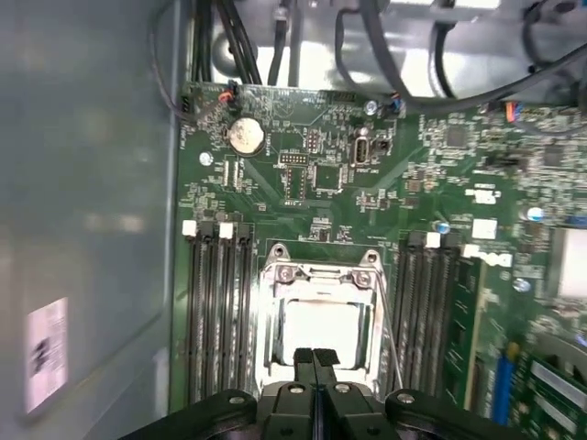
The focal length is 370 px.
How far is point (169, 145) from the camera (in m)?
0.209
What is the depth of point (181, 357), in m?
0.227
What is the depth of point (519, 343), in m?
0.225
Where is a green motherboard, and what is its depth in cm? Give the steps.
Position in the image: (335, 178)
Opposite edges: (176, 246), (551, 257)
Size in pixels = sqrt((551 - 176)**2 + (257 - 246)**2) = 375 px
True size ~ 22.9 cm
Distance = focal length * true size / size in pixels = 370 * 22.9 / 375 = 22.6 cm
